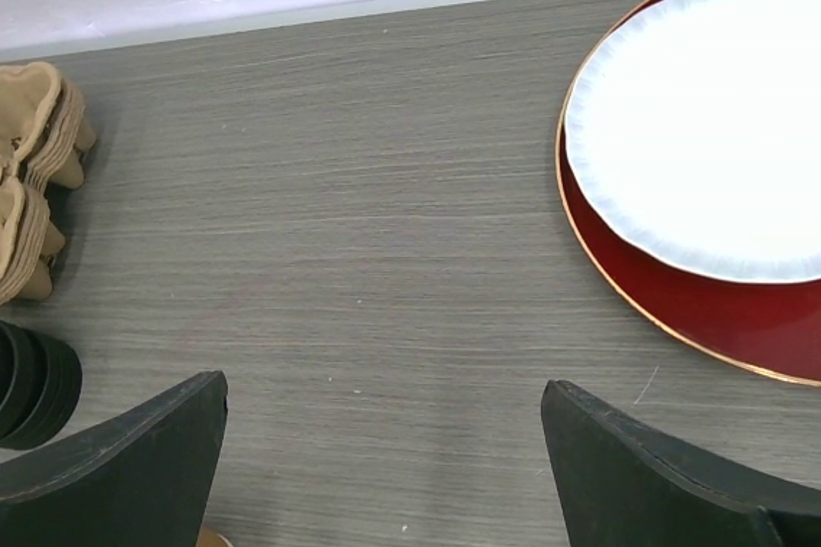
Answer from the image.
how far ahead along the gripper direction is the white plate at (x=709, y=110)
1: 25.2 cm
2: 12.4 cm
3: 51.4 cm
1

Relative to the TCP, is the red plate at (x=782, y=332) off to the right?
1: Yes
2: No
1

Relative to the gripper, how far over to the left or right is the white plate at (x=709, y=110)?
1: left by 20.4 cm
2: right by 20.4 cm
2

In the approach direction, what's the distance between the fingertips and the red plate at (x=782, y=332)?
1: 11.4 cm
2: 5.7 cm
1

